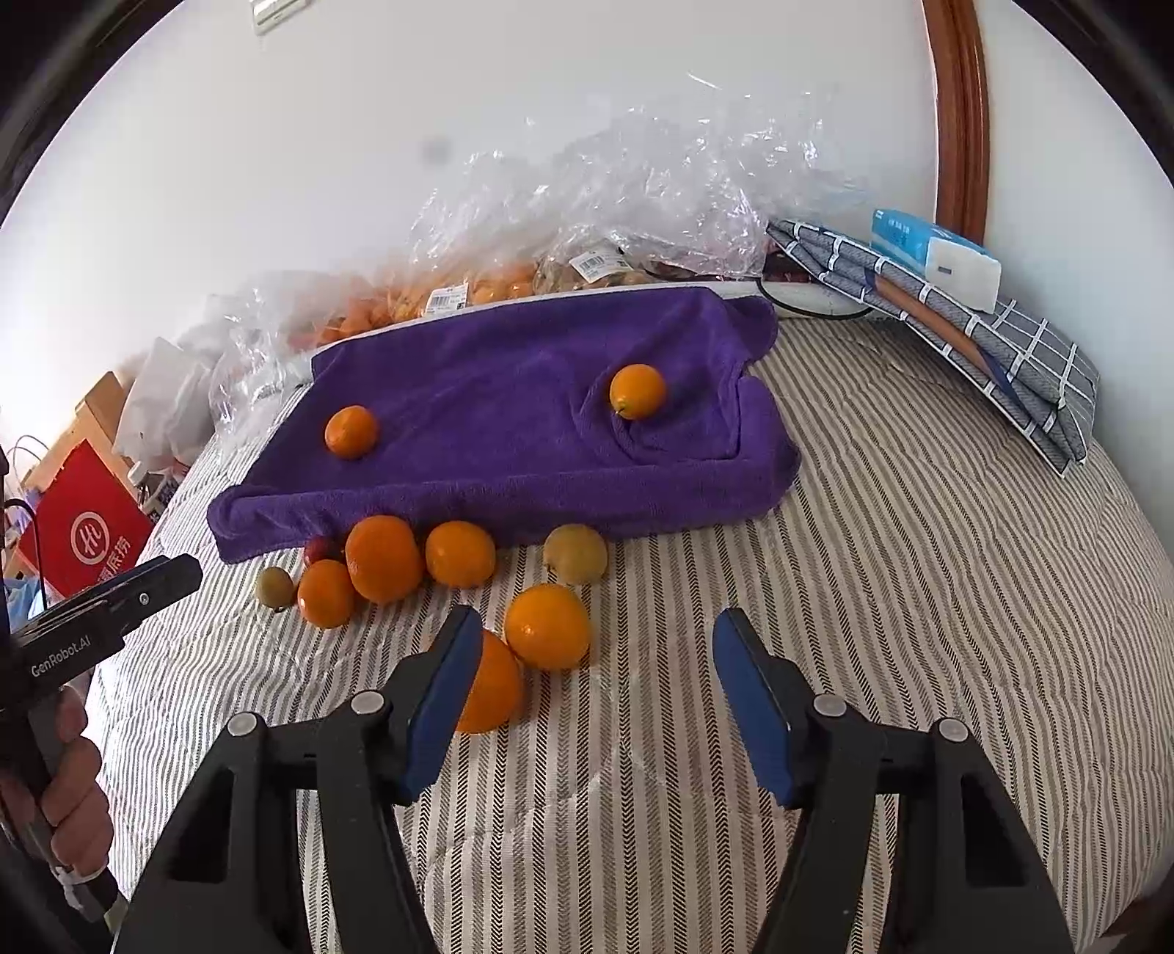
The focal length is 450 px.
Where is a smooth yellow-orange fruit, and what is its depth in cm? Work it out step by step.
Position in the image: (548, 627)
Endpoints: (504, 627), (591, 627)
Apparent span = 591 - 504 = 87 px
Physical span ≈ 3.3 cm
Depth = focal length * physical span / apparent span = 450 * 3.3 / 87 = 17.1 cm
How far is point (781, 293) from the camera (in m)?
0.326
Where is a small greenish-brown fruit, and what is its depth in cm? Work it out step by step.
Position in the image: (572, 551)
Endpoints: (543, 554), (607, 554)
Apparent span = 607 - 543 = 64 px
Physical span ≈ 2.8 cm
Depth = focal length * physical span / apparent span = 450 * 2.8 / 64 = 19.7 cm
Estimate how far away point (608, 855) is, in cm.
12.1
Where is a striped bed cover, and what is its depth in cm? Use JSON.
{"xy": [927, 571], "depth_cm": 17.1}
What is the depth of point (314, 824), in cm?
12.9
